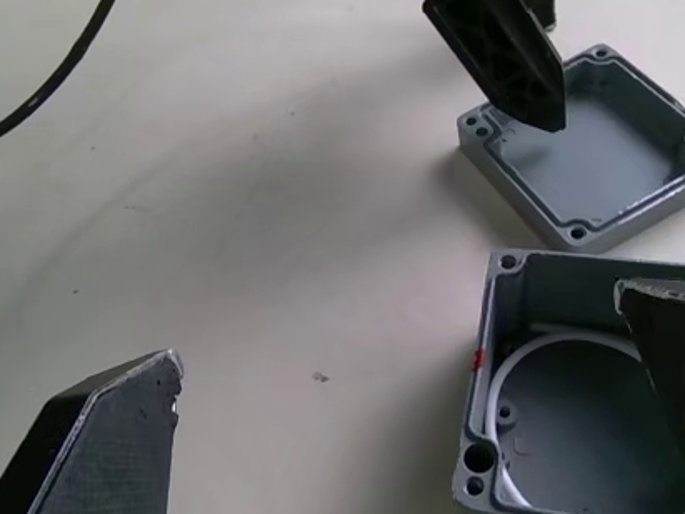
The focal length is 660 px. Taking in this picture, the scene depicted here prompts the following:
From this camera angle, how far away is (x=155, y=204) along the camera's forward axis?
0.941 ft

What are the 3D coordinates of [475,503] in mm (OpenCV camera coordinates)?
(32, 59, 153)

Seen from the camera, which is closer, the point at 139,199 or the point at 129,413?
the point at 129,413

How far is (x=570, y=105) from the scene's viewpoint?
274 mm

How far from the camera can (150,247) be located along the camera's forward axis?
0.897 feet

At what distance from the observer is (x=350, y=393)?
0.218 meters

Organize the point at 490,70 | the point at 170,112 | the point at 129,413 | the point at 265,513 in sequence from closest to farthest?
the point at 129,413 < the point at 265,513 < the point at 490,70 < the point at 170,112

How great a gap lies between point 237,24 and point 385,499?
0.258 metres

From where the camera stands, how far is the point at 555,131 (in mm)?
256

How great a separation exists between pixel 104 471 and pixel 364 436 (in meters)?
0.142

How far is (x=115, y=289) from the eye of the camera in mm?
263

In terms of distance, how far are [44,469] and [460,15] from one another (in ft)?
0.677

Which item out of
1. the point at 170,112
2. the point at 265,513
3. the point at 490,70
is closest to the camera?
the point at 265,513

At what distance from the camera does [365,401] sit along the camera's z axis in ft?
0.704

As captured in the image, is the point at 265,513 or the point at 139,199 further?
the point at 139,199

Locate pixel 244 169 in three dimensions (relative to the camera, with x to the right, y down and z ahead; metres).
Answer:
(-0.043, -0.038, 0.291)

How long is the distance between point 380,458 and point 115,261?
0.142m

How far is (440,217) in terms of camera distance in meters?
0.256

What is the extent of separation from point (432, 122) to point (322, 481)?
163 millimetres

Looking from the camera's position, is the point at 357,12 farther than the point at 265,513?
Yes

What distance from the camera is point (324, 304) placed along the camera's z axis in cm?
24.2

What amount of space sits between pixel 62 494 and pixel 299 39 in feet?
0.986

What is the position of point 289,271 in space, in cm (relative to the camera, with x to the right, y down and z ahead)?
(-2.1, 0.6, 25.4)
